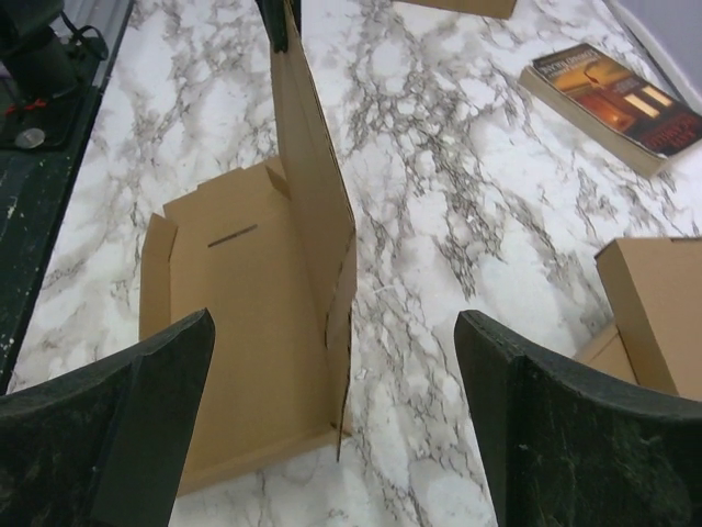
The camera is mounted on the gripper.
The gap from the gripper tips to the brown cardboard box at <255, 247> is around 0.24 m.
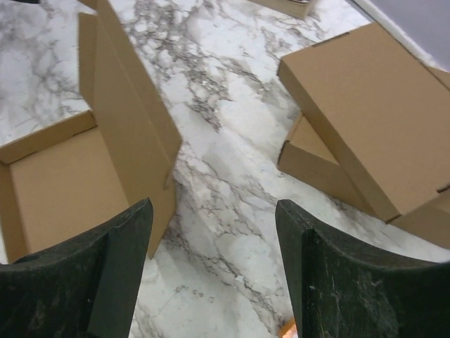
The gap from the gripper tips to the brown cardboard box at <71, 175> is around 0.29 m.
